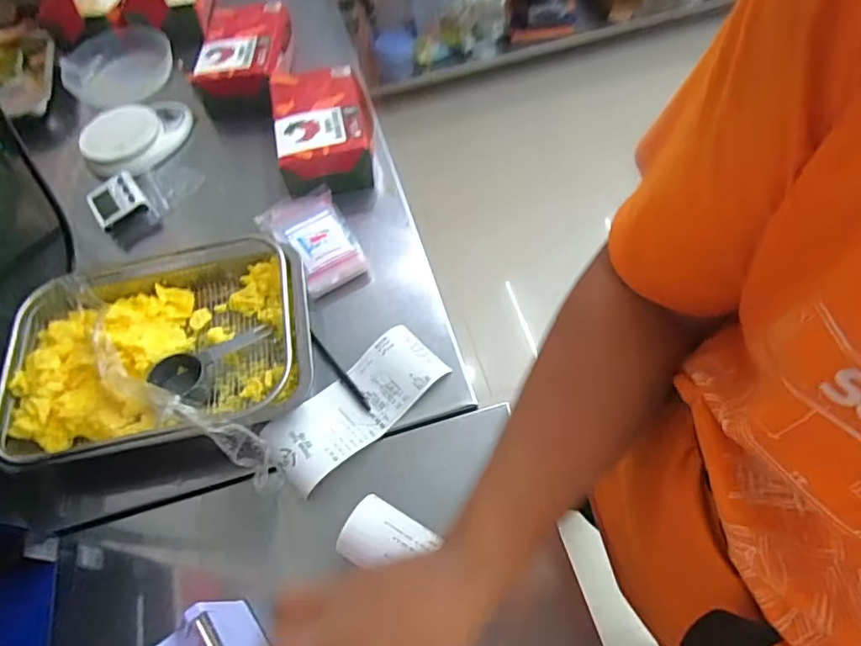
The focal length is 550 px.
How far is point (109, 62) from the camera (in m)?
0.837
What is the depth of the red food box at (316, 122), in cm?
72.0
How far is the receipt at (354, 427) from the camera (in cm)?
54.8
